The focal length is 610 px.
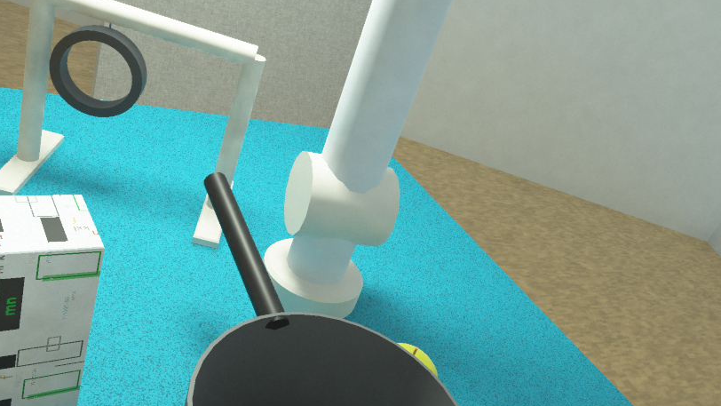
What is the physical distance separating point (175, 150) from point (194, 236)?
0.234m

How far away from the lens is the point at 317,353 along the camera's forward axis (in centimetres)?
51.1

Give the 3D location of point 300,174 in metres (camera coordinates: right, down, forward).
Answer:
(-0.063, -0.030, 0.640)

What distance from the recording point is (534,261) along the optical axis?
2.580 meters

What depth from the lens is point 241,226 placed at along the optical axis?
0.534 m

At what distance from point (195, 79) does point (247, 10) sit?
0.257 meters

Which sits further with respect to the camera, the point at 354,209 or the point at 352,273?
the point at 352,273

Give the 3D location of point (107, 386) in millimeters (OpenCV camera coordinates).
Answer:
(-210, 152, 506)

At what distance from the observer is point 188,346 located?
57.5 centimetres

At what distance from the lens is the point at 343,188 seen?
0.613 metres

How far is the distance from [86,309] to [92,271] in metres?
0.032

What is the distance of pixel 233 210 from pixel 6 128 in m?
0.441

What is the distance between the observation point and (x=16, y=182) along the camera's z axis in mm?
681

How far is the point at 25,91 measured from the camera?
2.243 feet

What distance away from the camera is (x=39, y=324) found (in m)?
0.392

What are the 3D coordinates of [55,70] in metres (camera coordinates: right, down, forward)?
(-0.331, -0.144, 0.661)

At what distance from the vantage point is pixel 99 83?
67.58 inches

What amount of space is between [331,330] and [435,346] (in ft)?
0.784

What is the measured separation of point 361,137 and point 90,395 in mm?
326
